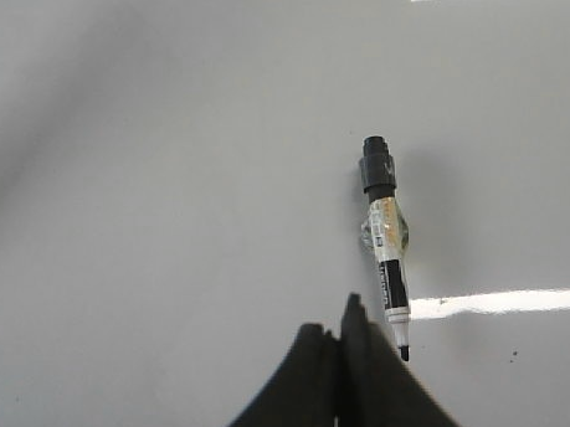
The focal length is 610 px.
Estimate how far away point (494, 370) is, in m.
0.364
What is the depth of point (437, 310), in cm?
37.5
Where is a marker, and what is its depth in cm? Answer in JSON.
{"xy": [384, 230], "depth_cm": 36.3}
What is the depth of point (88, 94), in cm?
42.2
